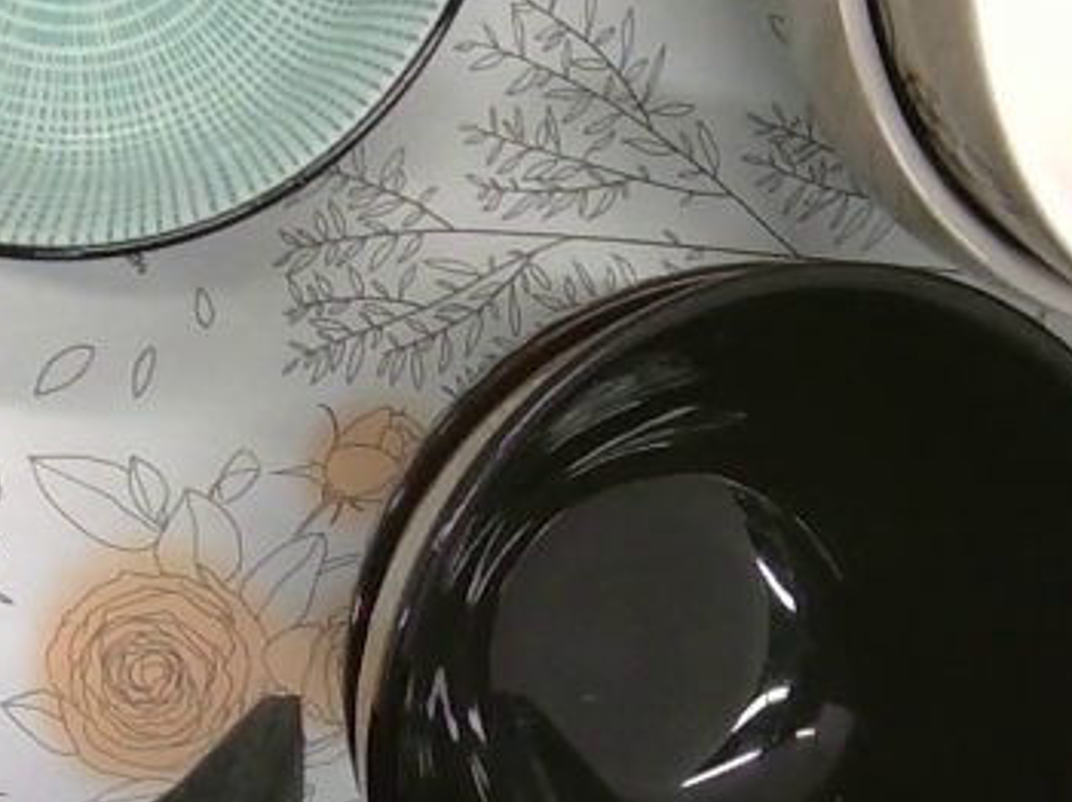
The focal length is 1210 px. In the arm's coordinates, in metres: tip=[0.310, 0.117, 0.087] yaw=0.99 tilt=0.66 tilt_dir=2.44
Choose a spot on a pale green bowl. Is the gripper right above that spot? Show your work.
Pale green bowl: pixel (13, 38)
Where the gripper would land: (394, 725)
Gap right in the image ≈ -0.052 m
Gap up in the image ≈ 0.089 m
Image right, in the arm's axes = (cos(yaw), sin(yaw)) = (cos(0.99), sin(0.99)) = (0.549, 0.836)
Image up, in the arm's axes = (-sin(yaw), cos(yaw)) = (-0.836, 0.549)
Move = gap right × image right + gap up × image up = -0.052 × (0.549, 0.836) + 0.089 × (-0.836, 0.549) = (-0.103, 0.005) m
Target = tip + move = (0.310, 0.117) + (-0.103, 0.005) = (0.207, 0.122) m
Distance to move = √((-0.103)² + 0.005²) = 0.103 m
Lined up (within 0.02 m)? 0.103 ≥ 0.02, so no
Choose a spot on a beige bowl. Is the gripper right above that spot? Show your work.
Beige bowl: pixel (837, 50)
Where the gripper would land: (394, 725)
Gap right in the image ≈ 0.057 m
Gap up in the image ≈ 0.082 m
Image right, in the arm's axes = (cos(yaw), sin(yaw)) = (cos(0.99), sin(0.99)) = (0.549, 0.836)
Image up, in the arm's axes = (-sin(yaw), cos(yaw)) = (-0.836, 0.549)
Move = gap right × image right + gap up × image up = 0.057 × (0.549, 0.836) + 0.082 × (-0.836, 0.549) = (-0.037, 0.093) m
Target = tip + move = (0.310, 0.117) + (-0.037, 0.093) = (0.273, 0.210) m
Distance to move = √((-0.037)² + 0.093²) = 0.100 m
Lined up (within 0.02 m)? 0.100 ≥ 0.02, so no
